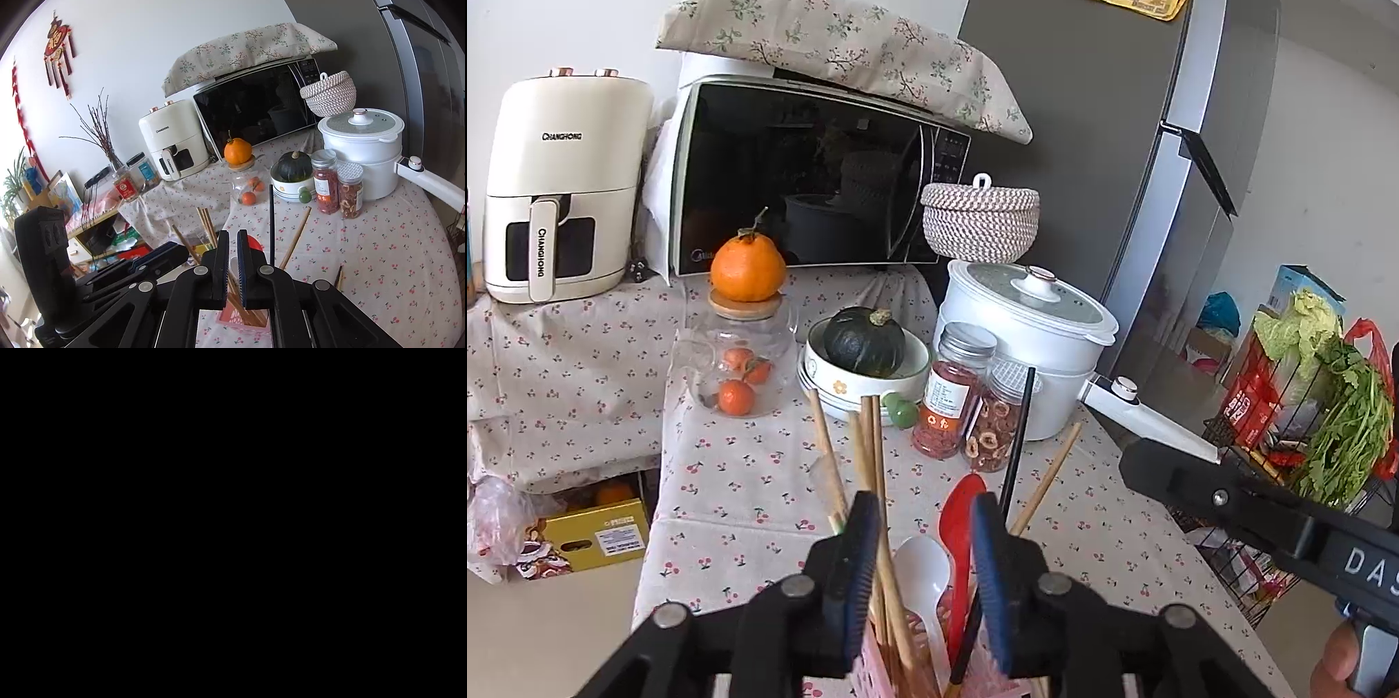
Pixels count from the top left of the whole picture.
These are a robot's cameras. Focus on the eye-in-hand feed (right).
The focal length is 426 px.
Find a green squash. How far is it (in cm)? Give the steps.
Pixel: (867, 350)
Endpoints: (822, 333), (905, 349)
Apparent size = √((905 − 822)² + (349 − 333)²) = 85 px
Actual size ≈ 9.9 cm
Distance = focal length × actual size ÷ apparent size = 426 × 9.9 ÷ 85 = 49.6 cm
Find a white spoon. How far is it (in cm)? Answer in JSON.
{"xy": [925, 573], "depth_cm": 20.8}
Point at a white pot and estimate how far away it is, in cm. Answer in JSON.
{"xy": [1026, 337], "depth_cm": 44.6}
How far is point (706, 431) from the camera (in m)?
0.407
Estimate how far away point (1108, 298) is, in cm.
68.4
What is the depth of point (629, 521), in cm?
49.5
